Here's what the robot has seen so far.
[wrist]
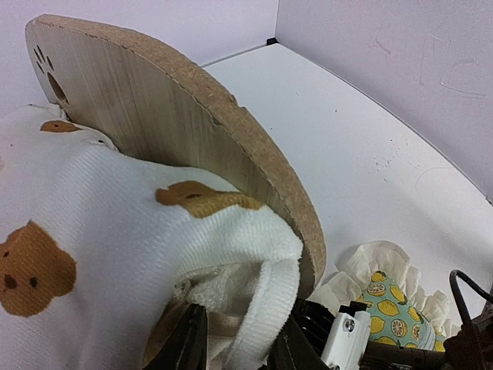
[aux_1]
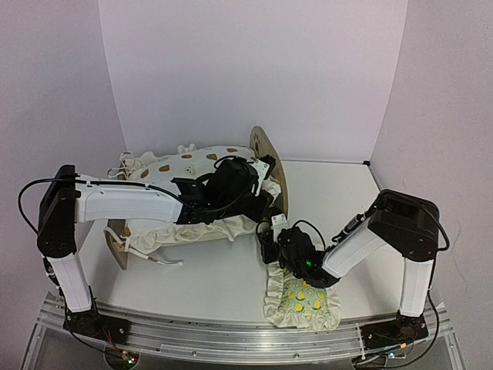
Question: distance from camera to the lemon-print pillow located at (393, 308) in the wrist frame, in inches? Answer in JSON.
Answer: {"value_in": 8.6}

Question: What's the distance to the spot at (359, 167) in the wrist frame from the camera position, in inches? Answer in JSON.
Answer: {"value_in": 15.5}

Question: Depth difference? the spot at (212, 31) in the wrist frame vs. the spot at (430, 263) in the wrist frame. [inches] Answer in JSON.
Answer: {"value_in": 9.2}

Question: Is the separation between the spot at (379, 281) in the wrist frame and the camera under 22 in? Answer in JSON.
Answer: {"value": true}

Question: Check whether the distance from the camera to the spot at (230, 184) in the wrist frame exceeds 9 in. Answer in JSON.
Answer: {"value": false}

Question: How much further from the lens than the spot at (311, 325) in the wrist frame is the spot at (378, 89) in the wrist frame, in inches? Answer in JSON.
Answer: {"value_in": 15.9}

